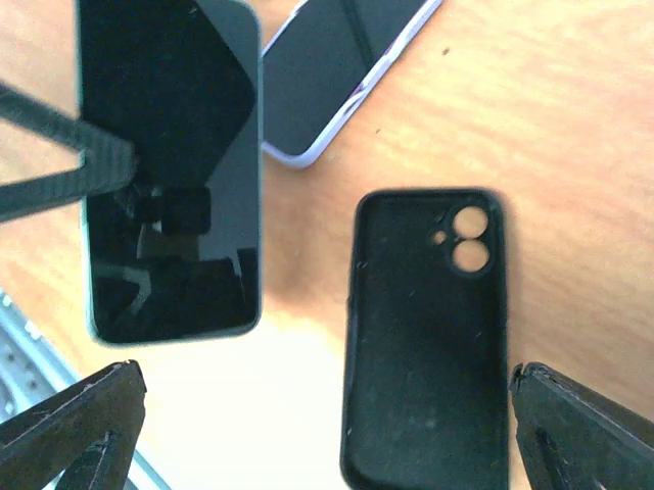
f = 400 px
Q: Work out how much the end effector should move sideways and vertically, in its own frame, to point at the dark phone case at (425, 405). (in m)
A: 0.047 right / 0.082 down
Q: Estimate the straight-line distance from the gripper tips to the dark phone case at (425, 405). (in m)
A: 0.116
